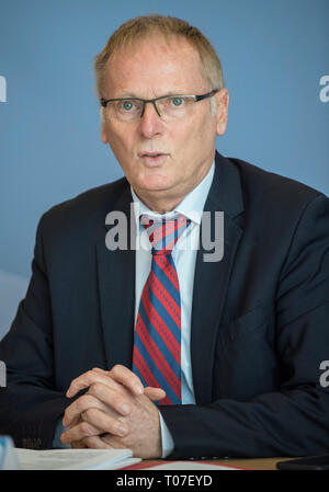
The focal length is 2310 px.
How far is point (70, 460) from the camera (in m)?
2.456
